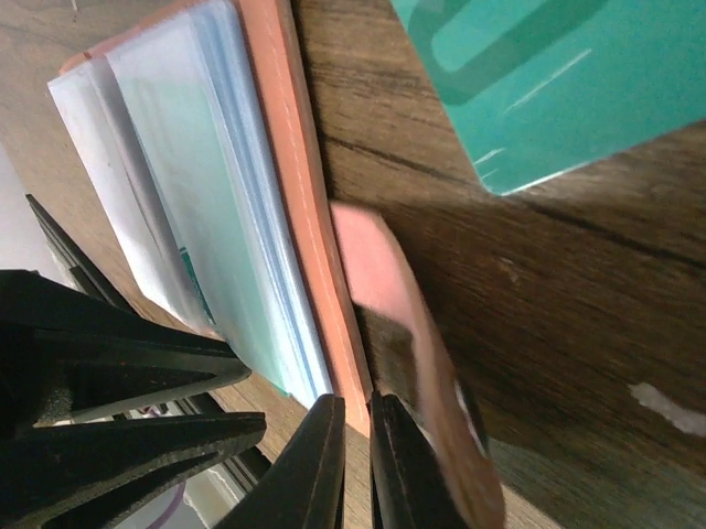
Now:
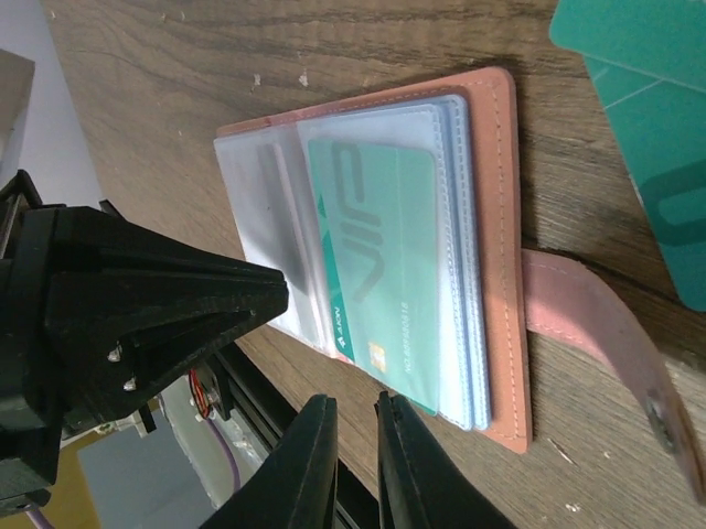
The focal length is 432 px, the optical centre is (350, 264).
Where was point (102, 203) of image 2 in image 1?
[27, 197]
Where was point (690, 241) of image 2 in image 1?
[473, 93]
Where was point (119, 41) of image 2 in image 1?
out of view
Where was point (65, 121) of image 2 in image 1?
out of view
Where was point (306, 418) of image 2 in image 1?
on the gripper
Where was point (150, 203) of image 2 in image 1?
[54, 185]
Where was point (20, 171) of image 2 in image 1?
out of view
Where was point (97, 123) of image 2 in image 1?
out of view
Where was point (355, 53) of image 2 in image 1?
out of view
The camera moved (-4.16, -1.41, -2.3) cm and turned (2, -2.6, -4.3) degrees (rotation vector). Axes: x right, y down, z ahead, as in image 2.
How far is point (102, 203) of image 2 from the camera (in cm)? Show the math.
Match in image 1: (27, 197)
Lens distortion: small
Corrected for the turn = (27, 197) rotated by (-2, 2.6, 4.3) degrees = (63, 192)
Disparity in x = 63 - 102 = -39 px
Pixels from centre = 63 - 350 = -287 px
Depth = (focal length × move right - pixels from centre × move ahead) / disparity = (432 × (-4.16) - (-287) × (-2.3)) / (-39) = (-1797.12 - 660.1) / (-39) = -2457.22 / (-39) = 63.0 cm
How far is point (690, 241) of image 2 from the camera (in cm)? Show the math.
Match in image 1: (473, 93)
Lens distortion: small
Corrected for the turn = (473, 93) rotated by (-2, 2.6, 4.3) degrees = (505, 118)
Disparity in x = 505 - 690 = -185 px
Pixels from centre = 505 - 350 = 155 px
Depth = (focal length × move right - pixels from centre × move ahead) / disparity = (432 × (-4.16) - 155 × (-2.3)) / (-185) = (-1797.12 - (-356.5)) / (-185) = -1440.62 / (-185) = 7.8 cm
